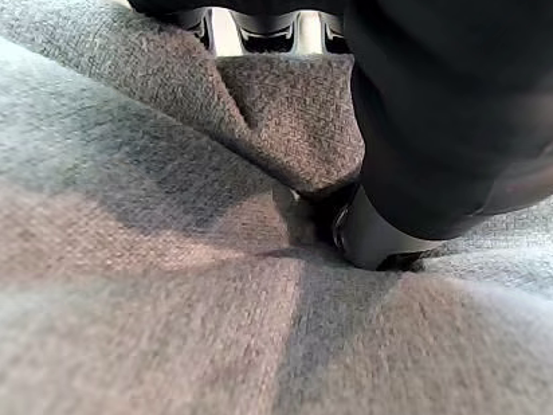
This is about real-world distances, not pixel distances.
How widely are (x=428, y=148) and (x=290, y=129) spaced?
0.035 meters

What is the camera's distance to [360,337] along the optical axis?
7.6 cm

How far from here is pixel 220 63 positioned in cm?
9.1

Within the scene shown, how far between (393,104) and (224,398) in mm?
60

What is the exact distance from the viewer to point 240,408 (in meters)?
0.076

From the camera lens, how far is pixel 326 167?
0.095m

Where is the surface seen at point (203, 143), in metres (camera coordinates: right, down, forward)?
(-0.015, -0.014, 0.091)

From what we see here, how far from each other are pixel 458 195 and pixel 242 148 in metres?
0.046

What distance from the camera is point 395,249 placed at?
8.2 centimetres

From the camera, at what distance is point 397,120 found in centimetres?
6.7

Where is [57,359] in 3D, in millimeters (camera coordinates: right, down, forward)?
(-40, 28, 78)

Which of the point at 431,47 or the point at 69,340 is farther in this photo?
the point at 69,340

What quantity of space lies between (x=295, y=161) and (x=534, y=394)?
65mm

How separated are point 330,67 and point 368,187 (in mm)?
31

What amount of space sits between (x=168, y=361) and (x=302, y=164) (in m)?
0.050

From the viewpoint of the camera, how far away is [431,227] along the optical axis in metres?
0.073

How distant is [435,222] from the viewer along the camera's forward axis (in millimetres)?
72

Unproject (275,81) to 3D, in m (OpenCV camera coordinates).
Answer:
(0.000, -0.027, 0.091)

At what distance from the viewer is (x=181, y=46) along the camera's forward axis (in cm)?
8.9

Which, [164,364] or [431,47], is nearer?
[431,47]

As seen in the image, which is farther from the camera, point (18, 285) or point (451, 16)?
point (18, 285)
